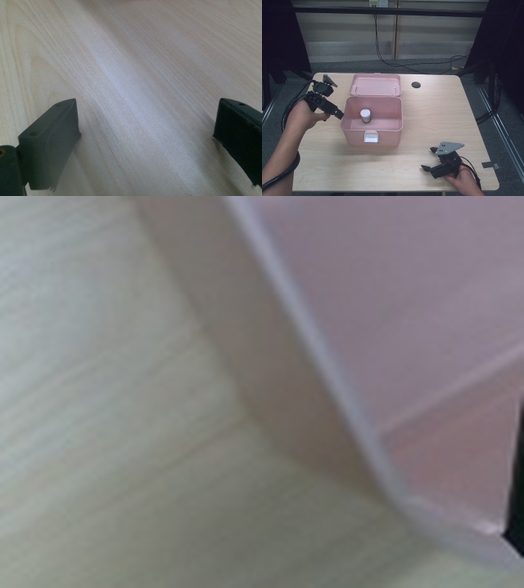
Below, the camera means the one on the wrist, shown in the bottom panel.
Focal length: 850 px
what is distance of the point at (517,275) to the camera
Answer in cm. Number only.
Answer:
28.2
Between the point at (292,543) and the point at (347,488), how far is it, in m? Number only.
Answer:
0.024
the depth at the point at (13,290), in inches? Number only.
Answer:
9.9
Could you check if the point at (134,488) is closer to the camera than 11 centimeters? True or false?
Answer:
false
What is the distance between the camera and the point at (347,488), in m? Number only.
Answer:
0.272
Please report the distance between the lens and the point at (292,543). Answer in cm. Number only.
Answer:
27.0
